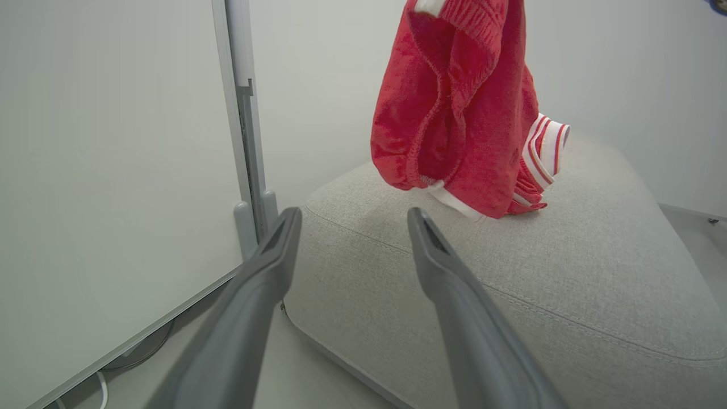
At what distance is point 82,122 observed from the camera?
1.202 feet

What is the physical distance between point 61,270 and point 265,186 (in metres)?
0.395

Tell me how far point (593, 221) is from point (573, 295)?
0.150 meters

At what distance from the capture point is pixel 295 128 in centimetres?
72.7

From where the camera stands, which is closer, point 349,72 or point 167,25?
point 167,25

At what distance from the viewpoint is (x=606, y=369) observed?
23.4 centimetres

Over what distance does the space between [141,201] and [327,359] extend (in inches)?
18.06

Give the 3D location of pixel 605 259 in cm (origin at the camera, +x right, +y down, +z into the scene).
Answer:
(26.5, 7.0, 29.6)

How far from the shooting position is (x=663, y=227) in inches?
14.51

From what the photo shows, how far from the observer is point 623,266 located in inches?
11.35

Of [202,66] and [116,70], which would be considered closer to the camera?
[116,70]

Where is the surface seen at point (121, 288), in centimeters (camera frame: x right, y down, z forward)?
(-42.1, 15.9, 46.4)

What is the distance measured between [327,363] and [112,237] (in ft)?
1.472

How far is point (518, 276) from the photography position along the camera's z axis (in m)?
0.290

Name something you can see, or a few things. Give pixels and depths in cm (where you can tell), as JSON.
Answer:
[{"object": "seat", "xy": [568, 272], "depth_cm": 28.5}, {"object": "red garment", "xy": [454, 114]}]

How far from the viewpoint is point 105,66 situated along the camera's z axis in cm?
37.2

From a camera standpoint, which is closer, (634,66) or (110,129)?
(110,129)

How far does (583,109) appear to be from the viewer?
100.4 cm
